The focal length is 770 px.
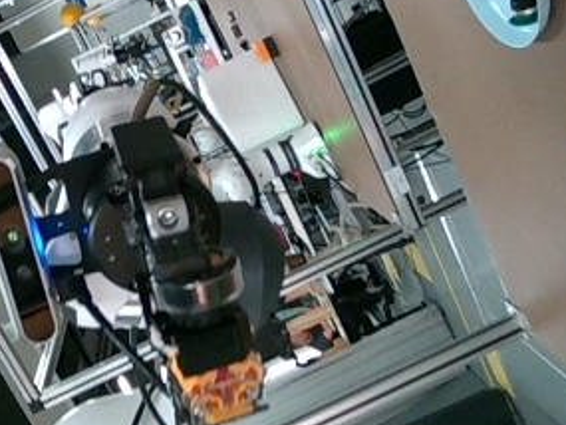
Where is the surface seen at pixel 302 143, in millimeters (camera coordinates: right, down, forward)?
(65, -249, 2817)

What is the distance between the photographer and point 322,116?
101.51 inches

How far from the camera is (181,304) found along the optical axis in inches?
11.76

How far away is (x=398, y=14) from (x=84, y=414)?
944mm

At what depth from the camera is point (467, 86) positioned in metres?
1.223

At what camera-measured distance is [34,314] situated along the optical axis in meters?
0.424

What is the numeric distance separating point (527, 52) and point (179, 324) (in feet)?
2.594

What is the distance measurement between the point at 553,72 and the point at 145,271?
0.738 metres

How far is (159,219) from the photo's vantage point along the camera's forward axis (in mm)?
306

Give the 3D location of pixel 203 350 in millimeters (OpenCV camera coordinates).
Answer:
(-32, 55, 307)

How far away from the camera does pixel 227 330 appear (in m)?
0.309

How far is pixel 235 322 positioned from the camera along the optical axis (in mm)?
313

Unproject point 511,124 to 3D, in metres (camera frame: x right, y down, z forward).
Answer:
(0.320, -0.126, 1.135)

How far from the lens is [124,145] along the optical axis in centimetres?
33.1

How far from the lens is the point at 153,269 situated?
30.5 cm

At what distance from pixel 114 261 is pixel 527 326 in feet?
4.188
